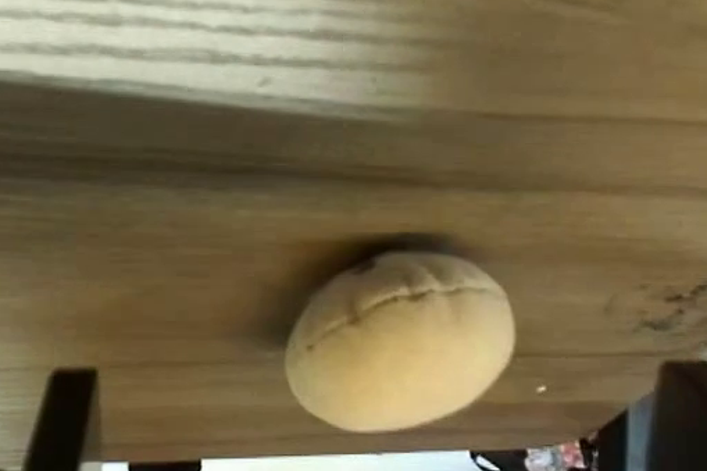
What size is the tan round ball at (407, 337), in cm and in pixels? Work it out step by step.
Real size ≈ 4.8 cm
Edges: (289, 385), (506, 298)
Size in pixels = √((506 - 289)² + (385 - 298)²) = 234 px
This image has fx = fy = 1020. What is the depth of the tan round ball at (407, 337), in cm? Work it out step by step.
Depth = focal length × real size / size in pixels = 1020 × 4.8 / 234 = 20.9 cm
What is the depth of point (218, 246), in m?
0.205
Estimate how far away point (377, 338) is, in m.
0.201
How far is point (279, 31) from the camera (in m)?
0.160
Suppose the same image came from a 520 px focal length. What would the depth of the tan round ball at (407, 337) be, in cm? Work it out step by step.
Depth = focal length × real size / size in pixels = 520 × 4.8 / 234 = 10.7 cm
